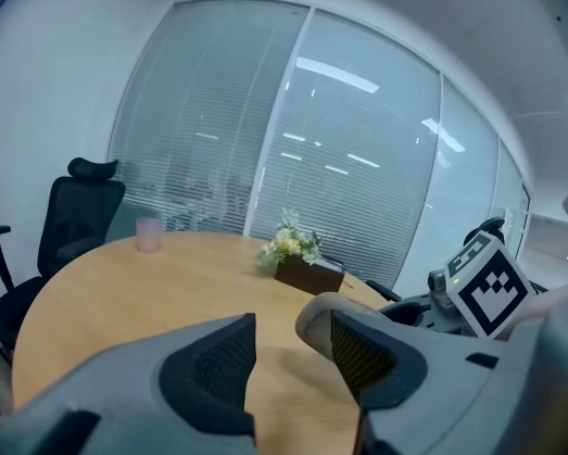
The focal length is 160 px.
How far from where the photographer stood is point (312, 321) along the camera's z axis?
0.550 feet

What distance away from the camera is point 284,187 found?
835mm

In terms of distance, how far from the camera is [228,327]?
0.240ft

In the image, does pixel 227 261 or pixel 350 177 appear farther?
pixel 350 177

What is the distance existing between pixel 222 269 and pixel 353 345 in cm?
46.3

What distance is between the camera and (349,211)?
870 millimetres

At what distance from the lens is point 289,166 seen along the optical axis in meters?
0.82

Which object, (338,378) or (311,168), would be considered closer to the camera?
(338,378)

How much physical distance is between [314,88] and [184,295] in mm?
1070

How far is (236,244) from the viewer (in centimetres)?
69.6

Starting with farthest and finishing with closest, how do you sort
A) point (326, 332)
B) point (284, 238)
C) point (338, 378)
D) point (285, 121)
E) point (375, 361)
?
1. point (285, 121)
2. point (284, 238)
3. point (338, 378)
4. point (326, 332)
5. point (375, 361)

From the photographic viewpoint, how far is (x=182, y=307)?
0.28 meters

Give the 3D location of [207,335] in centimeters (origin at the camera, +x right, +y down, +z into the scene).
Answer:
(-3.5, 4.9, 6.3)

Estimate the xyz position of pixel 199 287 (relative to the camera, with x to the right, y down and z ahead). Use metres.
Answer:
(-0.205, 0.143, 0.357)

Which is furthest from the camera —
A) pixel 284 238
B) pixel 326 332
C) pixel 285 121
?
pixel 285 121

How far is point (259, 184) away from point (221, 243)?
359 mm

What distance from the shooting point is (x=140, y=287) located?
281 millimetres

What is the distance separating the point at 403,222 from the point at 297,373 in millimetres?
1038

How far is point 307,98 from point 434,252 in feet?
4.33

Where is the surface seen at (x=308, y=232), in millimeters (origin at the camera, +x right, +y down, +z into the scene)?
(136, 29, 884)

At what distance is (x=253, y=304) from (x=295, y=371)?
179mm

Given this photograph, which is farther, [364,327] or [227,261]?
[227,261]

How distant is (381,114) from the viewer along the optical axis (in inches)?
30.26
